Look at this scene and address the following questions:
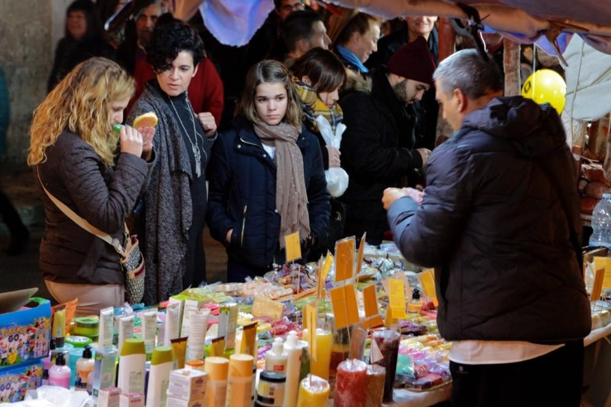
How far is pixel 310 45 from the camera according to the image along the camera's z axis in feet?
35.8

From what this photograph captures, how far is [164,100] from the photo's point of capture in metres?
8.55

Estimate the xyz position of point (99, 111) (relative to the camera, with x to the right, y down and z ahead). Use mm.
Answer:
(-867, -386, 6973)

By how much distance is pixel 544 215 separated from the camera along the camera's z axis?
5383mm

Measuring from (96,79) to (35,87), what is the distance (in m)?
8.54

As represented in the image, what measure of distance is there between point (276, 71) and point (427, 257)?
11.5 ft

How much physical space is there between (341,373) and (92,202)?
2.02 metres

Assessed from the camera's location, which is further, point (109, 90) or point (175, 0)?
point (109, 90)

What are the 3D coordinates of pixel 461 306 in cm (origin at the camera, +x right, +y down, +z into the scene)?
(52, 34, 546)

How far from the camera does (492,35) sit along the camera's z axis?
11.1 metres

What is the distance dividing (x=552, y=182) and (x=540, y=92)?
6.47 m

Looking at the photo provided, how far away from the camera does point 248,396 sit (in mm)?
4703

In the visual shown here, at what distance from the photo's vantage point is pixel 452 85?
18.5ft

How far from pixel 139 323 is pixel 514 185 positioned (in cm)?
172

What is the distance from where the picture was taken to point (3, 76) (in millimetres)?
14977

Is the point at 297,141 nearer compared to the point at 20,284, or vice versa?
the point at 297,141

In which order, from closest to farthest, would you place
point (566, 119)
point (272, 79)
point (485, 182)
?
1. point (485, 182)
2. point (272, 79)
3. point (566, 119)

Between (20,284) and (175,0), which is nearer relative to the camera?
(175,0)

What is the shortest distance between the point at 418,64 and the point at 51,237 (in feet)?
12.5

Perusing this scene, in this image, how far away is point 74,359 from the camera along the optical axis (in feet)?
17.1

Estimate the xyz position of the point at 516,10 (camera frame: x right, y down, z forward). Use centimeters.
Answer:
(94, -87, 739)

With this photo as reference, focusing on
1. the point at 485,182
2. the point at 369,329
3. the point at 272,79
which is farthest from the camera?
the point at 272,79

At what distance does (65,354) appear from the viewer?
5031 mm
